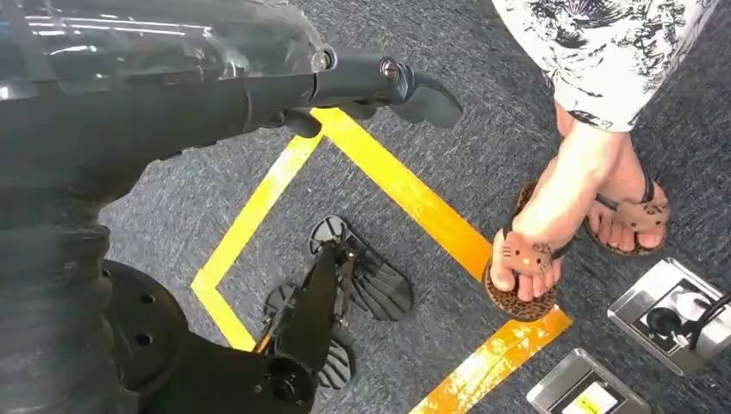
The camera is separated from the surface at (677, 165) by 403 mm.
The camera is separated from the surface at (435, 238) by 527 mm.
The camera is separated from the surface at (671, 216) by 405 mm.
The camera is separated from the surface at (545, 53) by 340 mm.
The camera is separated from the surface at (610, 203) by 392 mm.
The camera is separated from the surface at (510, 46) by 498 mm.
